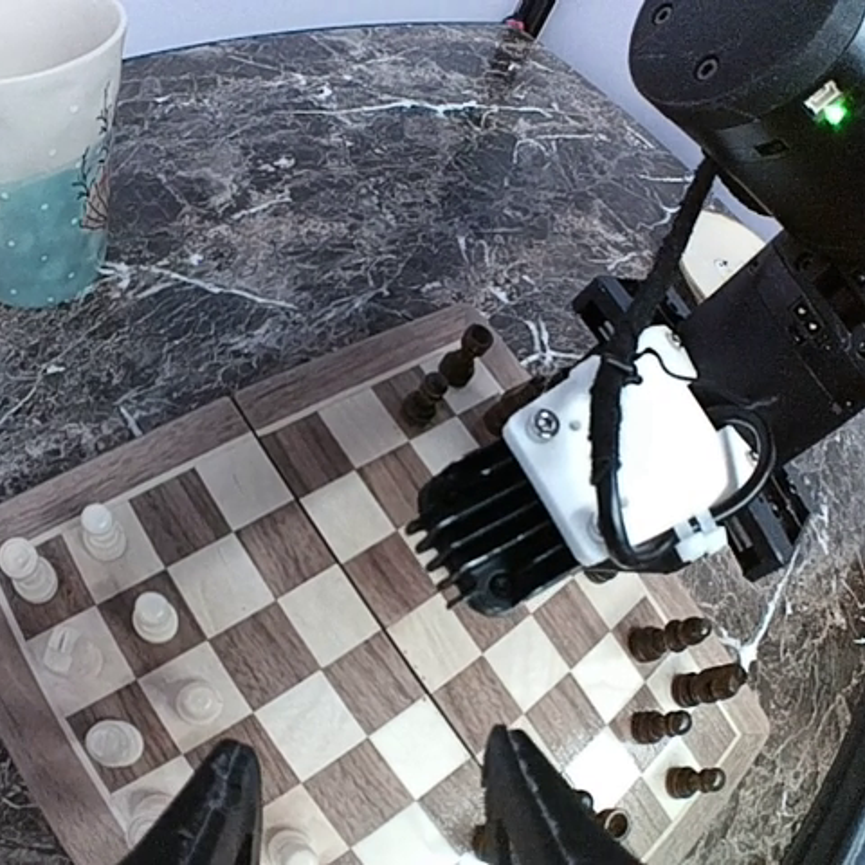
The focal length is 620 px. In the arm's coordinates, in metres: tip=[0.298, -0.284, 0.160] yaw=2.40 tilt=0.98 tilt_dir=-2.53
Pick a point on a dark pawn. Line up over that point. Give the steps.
Dark pawn: pixel (649, 644)
Spot straight below the gripper: (268, 761)
Error right in the image: about 0.162 m
Error up in the image: about 0.041 m
Image right, in the arm's axes = (cos(yaw), sin(yaw)) = (cos(2.40), sin(2.40)) = (-0.737, 0.675)
Image up, in the arm's axes = (-sin(yaw), cos(yaw)) = (-0.675, -0.737)
Move = error right * image right + error up * image up = 0.162 * (-0.737, 0.675) + 0.041 * (-0.675, -0.737) = (-0.147, 0.079) m
Target = tip + move = (0.298, -0.284) + (-0.147, 0.079) = (0.151, -0.205) m
Length of the move = sqrt((-0.147)^2 + 0.079^2) = 0.167 m
Already lined up (within 0.02 m)? 0.167 >= 0.02, so no
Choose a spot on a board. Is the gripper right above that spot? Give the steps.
Board: pixel (264, 509)
Spot straight below the gripper: (268, 761)
Error right in the image: about -0.006 m
Error up in the image: about 0.095 m
Image right, in the arm's axes = (cos(yaw), sin(yaw)) = (cos(2.40), sin(2.40)) = (-0.737, 0.675)
Image up, in the arm's axes = (-sin(yaw), cos(yaw)) = (-0.675, -0.737)
Move = error right * image right + error up * image up = -0.006 * (-0.737, 0.675) + 0.095 * (-0.675, -0.737) = (-0.060, -0.074) m
Target = tip + move = (0.298, -0.284) + (-0.060, -0.074) = (0.238, -0.358) m
Length of the move = sqrt((-0.060)^2 + (-0.074)^2) = 0.095 m
Lined up (within 0.02 m)? 0.095 >= 0.02, so no
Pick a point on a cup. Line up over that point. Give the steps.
Cup: pixel (24, 224)
Spot straight below the gripper: (268, 761)
Error right in the image: about -0.125 m
Error up in the image: about 0.193 m
Image right, in the arm's axes = (cos(yaw), sin(yaw)) = (cos(2.40), sin(2.40)) = (-0.737, 0.675)
Image up, in the arm's axes = (-sin(yaw), cos(yaw)) = (-0.675, -0.737)
Move = error right * image right + error up * image up = -0.125 * (-0.737, 0.675) + 0.193 * (-0.675, -0.737) = (-0.038, -0.227) m
Target = tip + move = (0.298, -0.284) + (-0.038, -0.227) = (0.260, -0.511) m
Length of the move = sqrt((-0.038)^2 + (-0.227)^2) = 0.230 m
Already lined up (within 0.02 m)? 0.230 >= 0.02, so no
